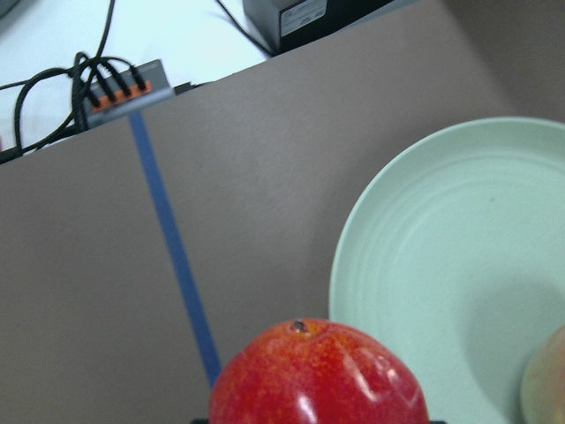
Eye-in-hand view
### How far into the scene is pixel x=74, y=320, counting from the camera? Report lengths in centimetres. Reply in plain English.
Its depth is about 25.7 cm.

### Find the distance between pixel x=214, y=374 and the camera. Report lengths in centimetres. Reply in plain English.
Around 24.6 cm.

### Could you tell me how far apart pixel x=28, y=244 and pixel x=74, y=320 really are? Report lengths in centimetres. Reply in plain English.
roughly 6.3 cm

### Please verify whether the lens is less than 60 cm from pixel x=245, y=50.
yep

